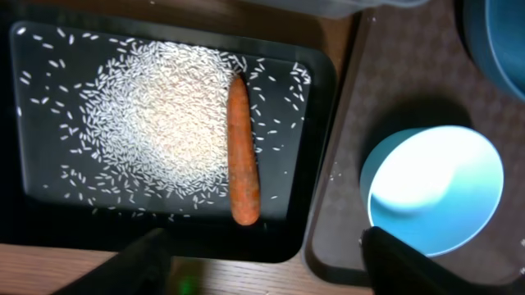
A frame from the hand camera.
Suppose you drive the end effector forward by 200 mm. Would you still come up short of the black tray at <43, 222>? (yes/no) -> No.
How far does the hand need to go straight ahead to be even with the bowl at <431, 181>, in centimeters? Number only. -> 15
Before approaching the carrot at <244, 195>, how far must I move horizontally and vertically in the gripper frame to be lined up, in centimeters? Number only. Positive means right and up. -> (-2, -7)
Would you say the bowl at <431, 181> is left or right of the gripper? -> right
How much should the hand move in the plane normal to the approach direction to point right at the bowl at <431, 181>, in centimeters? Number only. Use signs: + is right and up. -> (17, -8)
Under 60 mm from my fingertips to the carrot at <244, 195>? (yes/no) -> No.
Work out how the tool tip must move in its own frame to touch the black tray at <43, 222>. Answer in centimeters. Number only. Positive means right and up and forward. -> (-21, -10, 12)
